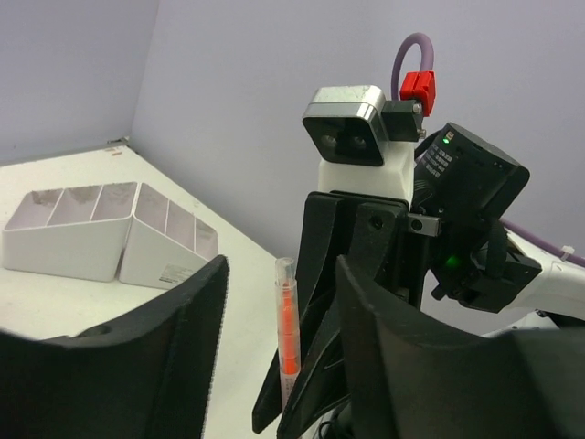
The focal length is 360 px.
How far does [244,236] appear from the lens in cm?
79.1

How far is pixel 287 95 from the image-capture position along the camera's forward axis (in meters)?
0.711

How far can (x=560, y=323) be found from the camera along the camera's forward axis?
377 mm

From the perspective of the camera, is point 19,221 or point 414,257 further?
point 19,221

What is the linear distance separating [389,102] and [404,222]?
2.47 inches

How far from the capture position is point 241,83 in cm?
74.5

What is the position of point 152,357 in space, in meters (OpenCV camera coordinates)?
(-0.028, 0.026, 0.067)

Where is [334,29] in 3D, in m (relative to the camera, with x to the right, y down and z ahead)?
(0.065, -0.348, 0.639)

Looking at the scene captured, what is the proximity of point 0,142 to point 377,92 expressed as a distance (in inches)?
29.88

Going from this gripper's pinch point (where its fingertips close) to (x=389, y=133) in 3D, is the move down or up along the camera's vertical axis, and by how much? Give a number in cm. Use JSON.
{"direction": "up", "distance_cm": 7.2}

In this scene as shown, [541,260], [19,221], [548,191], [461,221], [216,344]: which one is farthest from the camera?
[548,191]

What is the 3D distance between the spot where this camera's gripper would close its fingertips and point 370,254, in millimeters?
57

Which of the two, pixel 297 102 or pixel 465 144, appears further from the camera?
pixel 297 102

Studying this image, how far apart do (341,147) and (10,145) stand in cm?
74.8

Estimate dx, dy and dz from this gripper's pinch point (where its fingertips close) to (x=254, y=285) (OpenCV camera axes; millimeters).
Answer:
(-75, 97, 536)

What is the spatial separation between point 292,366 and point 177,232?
0.432 meters

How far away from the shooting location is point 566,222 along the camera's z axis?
58.5 cm

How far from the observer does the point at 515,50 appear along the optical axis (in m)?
0.542

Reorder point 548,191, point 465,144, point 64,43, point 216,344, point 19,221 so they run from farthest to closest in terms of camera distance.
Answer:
1. point 64,43
2. point 548,191
3. point 19,221
4. point 465,144
5. point 216,344

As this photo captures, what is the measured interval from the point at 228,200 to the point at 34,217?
40.3cm

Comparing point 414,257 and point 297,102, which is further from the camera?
point 297,102

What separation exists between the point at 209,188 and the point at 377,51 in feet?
1.573

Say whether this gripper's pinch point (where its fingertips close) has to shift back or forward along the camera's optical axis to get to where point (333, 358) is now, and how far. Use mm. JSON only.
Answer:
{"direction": "forward", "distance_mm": 27}

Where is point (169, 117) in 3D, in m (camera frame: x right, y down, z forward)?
(-0.307, -0.250, 0.847)

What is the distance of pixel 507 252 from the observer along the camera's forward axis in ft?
0.993

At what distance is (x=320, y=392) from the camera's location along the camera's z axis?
172 millimetres

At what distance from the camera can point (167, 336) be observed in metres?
0.076
